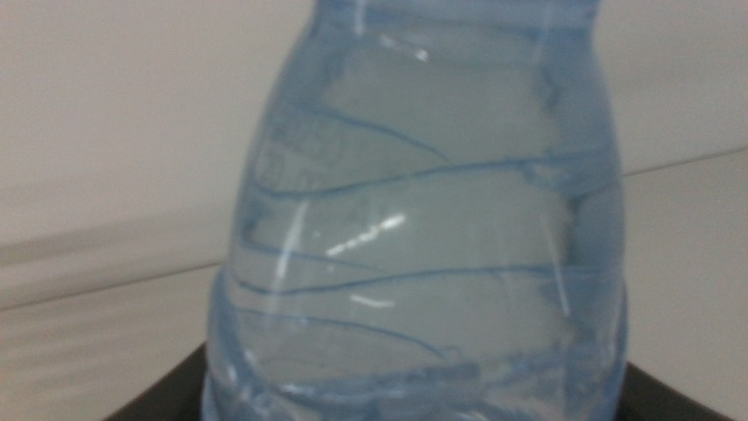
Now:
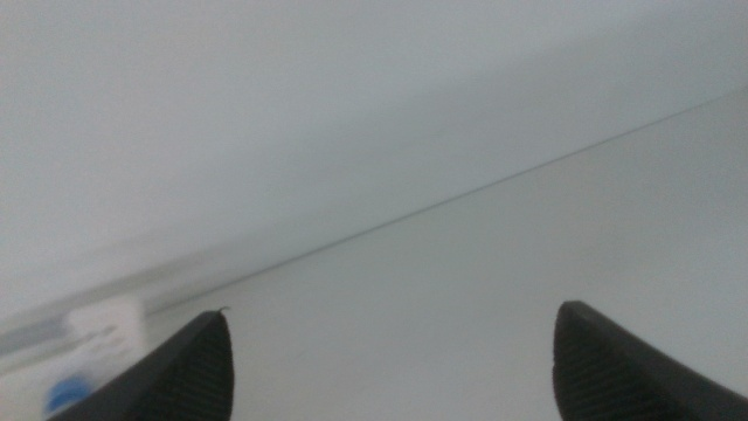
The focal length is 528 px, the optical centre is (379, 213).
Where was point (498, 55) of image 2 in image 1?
out of view
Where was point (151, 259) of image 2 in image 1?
[48, 210]
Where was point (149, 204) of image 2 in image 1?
[24, 124]
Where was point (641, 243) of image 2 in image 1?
out of view
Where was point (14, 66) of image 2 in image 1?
out of view
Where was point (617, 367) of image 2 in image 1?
on the gripper
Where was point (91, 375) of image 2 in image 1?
out of view
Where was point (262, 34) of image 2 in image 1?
out of view
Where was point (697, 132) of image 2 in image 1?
out of view
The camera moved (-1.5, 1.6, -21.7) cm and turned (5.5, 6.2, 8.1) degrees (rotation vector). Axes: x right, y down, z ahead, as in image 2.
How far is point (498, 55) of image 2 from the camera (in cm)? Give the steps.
In image 1: out of view, so can't triangulate
Estimated depth ≈ 52.4 cm
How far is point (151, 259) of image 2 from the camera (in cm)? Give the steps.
In image 1: (48, 210)
Lens distortion: small
Corrected for the turn = (48, 210) rotated by (-5.5, -6.2, -8.1) degrees = (-34, 318)
Parallax in x = -34 - 151 = -185 px
Pixels from centre = -34 - 379 = -413 px
Depth = (focal length × move right - pixels from centre × move ahead) / parallax = (528 × (-1.5) - (-413) × (-21.7)) / (-185) = (-792 - 8962.1) / (-185) = -9754.1 / (-185) = 52.7 cm
